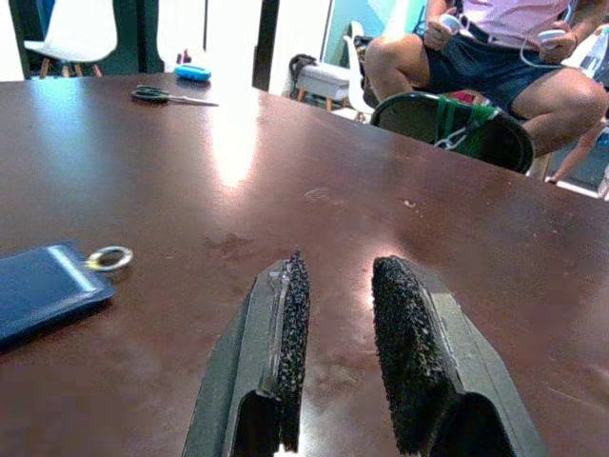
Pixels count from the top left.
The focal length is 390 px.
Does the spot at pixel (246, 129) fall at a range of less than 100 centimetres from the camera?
Yes
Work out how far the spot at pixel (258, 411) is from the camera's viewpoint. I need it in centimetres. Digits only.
6.6
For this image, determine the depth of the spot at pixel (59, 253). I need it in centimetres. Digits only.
24.4
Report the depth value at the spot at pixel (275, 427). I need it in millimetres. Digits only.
68
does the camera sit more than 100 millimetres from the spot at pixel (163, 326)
Yes
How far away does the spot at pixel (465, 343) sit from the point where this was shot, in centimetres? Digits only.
7.3
